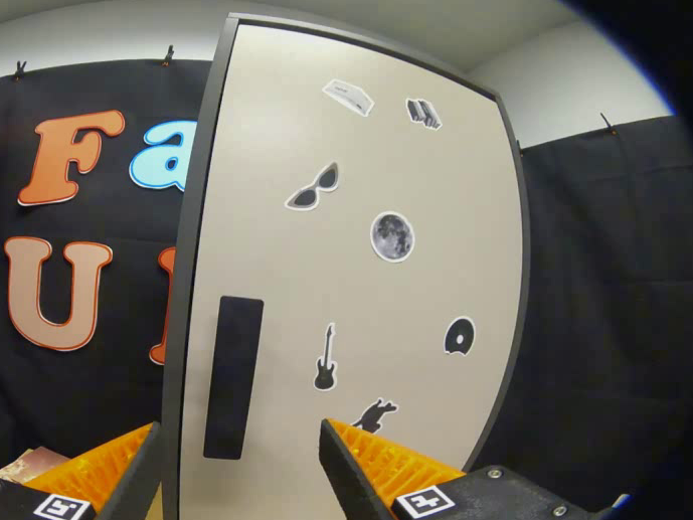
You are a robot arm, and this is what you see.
Q: Need depth of the spot at (x=33, y=265) from the camera. (Unit: metres) Use a full sentence.
A: Measured from the camera, the spot at (x=33, y=265) is 0.462 m away.
Q: how about the spot at (x=257, y=311), is it farther than 0.4 m from the camera
(Y/N)
A: N.
Q: Estimate depth: the spot at (x=151, y=326). (Unit: metres) Use a full sentence.
A: In this image, the depth of the spot at (x=151, y=326) is roughly 0.547 m.
Q: How big is the depth gap between the spot at (x=330, y=326) and the spot at (x=233, y=306)? (Unit: metres) Use a full sentence.
A: In this image, the spot at (x=330, y=326) is behind the spot at (x=233, y=306) by roughly 0.031 m.
